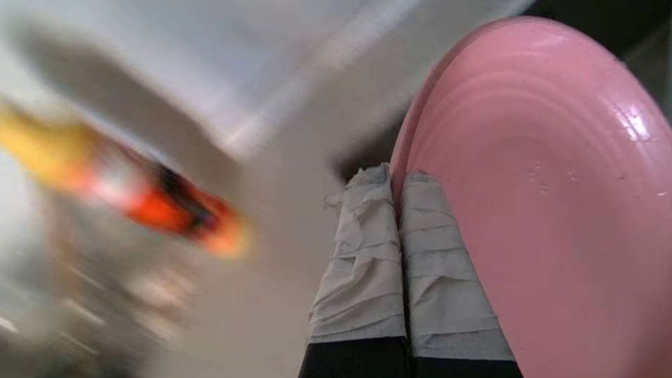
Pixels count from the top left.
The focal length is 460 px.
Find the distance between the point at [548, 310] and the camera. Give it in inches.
7.4 inches
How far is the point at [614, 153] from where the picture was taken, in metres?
0.199 metres
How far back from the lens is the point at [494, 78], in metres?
0.178 metres
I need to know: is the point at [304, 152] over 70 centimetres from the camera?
No
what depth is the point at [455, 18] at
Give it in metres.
0.437 metres
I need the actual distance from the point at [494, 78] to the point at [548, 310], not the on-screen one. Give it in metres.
0.098 metres
